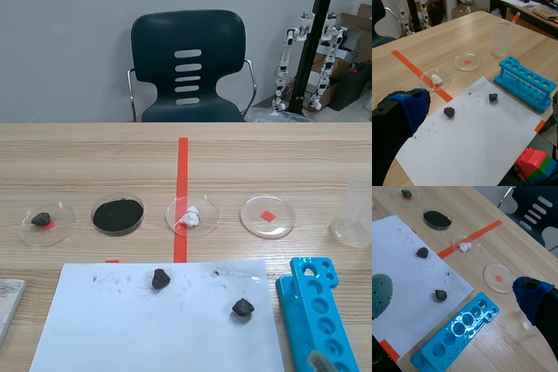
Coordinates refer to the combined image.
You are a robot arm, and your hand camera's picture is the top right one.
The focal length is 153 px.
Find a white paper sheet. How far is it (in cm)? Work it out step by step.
Position in the image: (480, 135)
Edges: (430, 115), (506, 173)
Size in pixels = √((506 − 430)² + (173 − 115)²) = 96 px
True size ≈ 21.1 cm
Distance = focal length × true size ÷ size in pixels = 153 × 21.1 ÷ 96 = 33.6 cm
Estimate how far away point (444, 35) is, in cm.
63.9
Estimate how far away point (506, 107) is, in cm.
39.7
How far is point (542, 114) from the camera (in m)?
0.39
